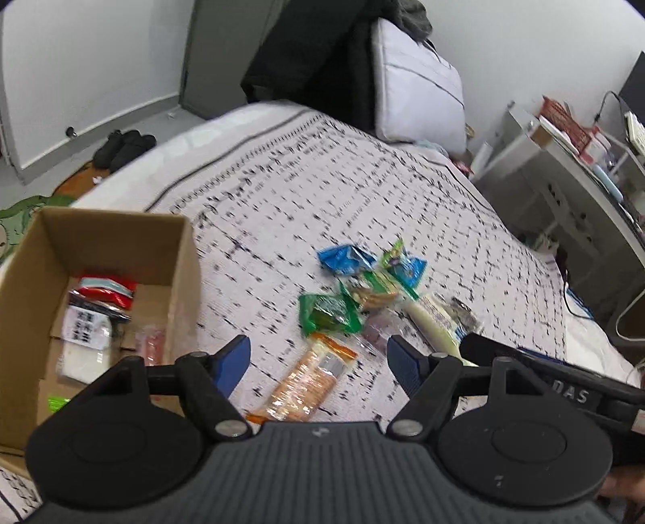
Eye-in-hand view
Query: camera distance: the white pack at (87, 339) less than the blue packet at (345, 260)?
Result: Yes
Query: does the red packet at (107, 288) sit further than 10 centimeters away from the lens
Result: Yes
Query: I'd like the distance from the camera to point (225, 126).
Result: About 445 millimeters
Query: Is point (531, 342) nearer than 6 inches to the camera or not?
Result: No
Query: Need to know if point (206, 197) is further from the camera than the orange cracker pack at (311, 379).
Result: Yes
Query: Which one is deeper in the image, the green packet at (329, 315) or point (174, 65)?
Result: Point (174, 65)
